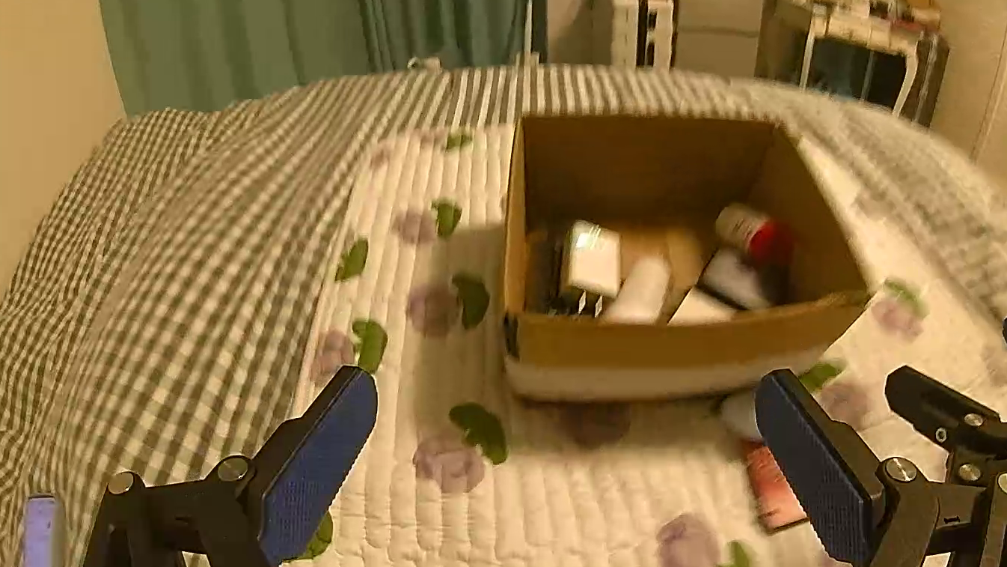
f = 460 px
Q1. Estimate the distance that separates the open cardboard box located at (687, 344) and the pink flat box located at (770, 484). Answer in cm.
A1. 12.1 cm.

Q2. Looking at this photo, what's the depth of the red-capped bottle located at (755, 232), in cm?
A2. 33.1 cm.

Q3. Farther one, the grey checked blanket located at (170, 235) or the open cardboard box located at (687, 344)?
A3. The grey checked blanket.

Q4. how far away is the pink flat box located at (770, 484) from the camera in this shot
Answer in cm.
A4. 24.1 cm.

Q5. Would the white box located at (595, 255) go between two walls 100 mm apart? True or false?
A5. True.

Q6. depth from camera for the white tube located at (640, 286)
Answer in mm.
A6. 325 mm.

